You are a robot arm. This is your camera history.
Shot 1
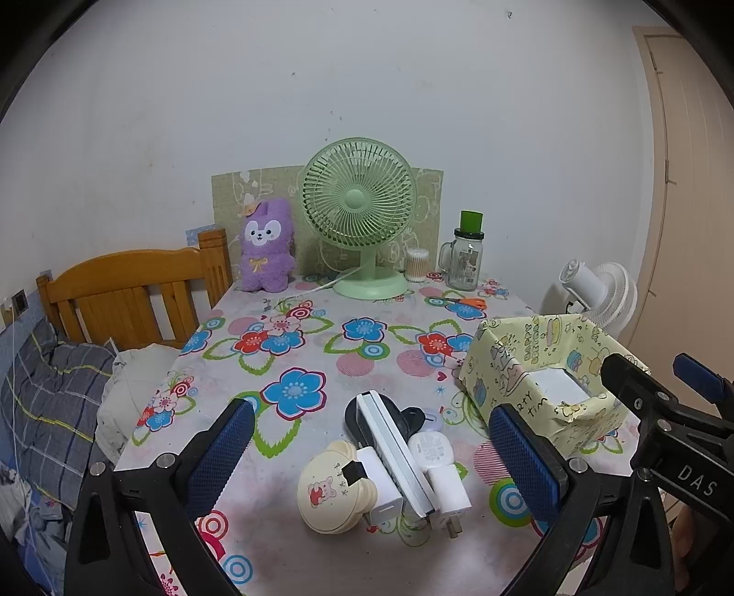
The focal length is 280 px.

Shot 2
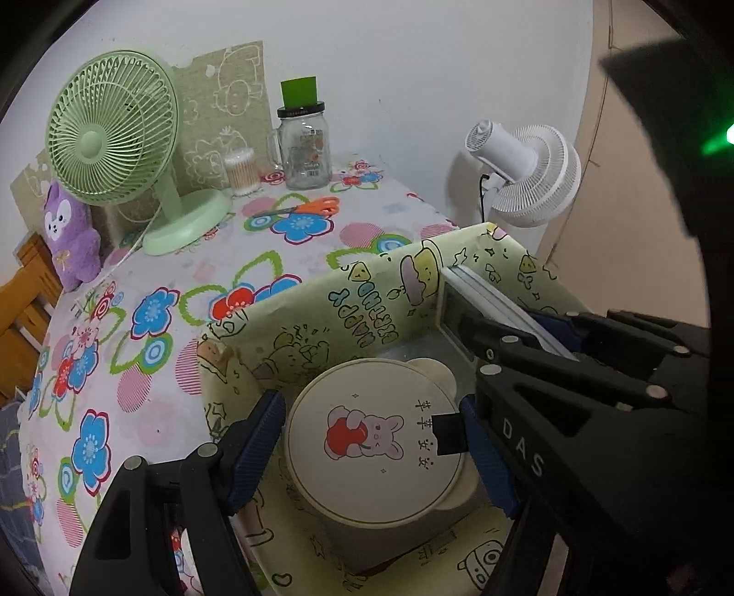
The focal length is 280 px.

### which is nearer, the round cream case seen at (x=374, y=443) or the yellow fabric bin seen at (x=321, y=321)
The round cream case

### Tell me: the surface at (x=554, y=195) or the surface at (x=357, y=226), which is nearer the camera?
The surface at (x=357, y=226)

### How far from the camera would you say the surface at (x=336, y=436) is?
Roughly 0.103 metres

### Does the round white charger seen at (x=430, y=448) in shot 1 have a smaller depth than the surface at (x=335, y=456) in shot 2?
No

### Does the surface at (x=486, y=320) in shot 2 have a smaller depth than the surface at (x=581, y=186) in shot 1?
Yes

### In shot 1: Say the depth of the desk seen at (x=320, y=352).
Roughly 0.417 metres

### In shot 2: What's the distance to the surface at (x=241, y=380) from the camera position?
Roughly 0.133 metres

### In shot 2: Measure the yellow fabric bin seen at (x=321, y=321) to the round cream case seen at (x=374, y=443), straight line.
Roughly 0.073 metres

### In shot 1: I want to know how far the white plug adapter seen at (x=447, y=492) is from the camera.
Roughly 0.185 metres

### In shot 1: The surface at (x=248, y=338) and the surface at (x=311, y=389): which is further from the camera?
The surface at (x=248, y=338)

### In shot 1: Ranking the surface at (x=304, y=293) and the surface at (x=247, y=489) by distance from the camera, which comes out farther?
The surface at (x=304, y=293)

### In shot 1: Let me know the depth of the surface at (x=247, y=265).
Roughly 0.590 metres

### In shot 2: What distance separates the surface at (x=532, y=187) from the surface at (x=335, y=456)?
Roughly 0.649 metres

